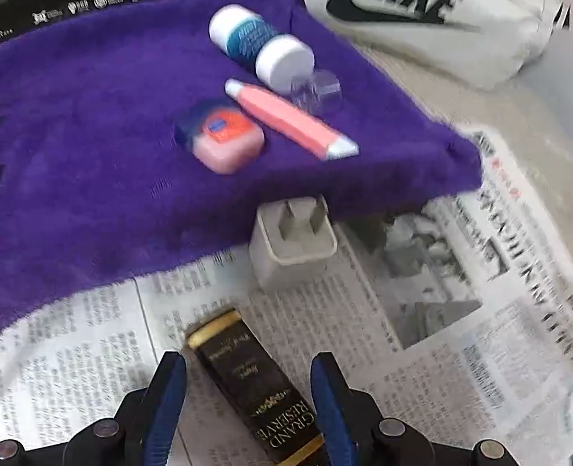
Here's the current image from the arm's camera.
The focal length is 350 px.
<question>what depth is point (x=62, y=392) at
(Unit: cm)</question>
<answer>10.3 cm.</answer>
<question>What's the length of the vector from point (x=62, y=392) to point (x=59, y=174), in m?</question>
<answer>0.109 m.</answer>
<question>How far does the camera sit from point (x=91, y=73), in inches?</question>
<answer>7.9 in.</answer>
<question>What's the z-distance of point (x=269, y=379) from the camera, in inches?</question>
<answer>4.5 in.</answer>
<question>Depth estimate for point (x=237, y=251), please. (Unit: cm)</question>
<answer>15.2 cm.</answer>
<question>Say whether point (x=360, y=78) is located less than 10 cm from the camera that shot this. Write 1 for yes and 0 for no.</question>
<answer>0</answer>
